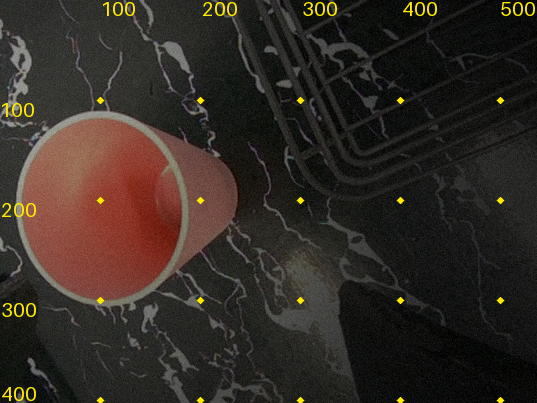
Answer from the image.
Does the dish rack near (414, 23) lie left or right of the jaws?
right
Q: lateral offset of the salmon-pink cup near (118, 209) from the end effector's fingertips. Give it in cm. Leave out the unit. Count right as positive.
-4.6
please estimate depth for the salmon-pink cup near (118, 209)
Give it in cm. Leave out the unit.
32.9
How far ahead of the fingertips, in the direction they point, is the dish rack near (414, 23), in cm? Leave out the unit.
20.0
